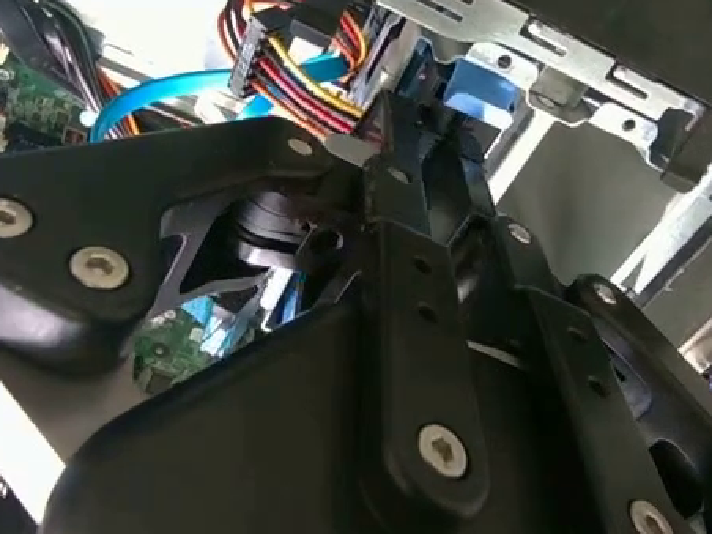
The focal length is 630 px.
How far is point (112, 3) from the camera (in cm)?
29.9
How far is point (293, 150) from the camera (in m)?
0.11
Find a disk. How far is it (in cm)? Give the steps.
Location: (482, 98)
Edges: (450, 77), (514, 110)
Size in pixels = √((514 − 450)² + (110 − 77)²) = 72 px
Actual size ≈ 1.7 cm
Distance from the camera = focal length × actual size / size in pixels = 630 × 1.7 / 72 = 14.9 cm
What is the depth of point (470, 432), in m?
0.07
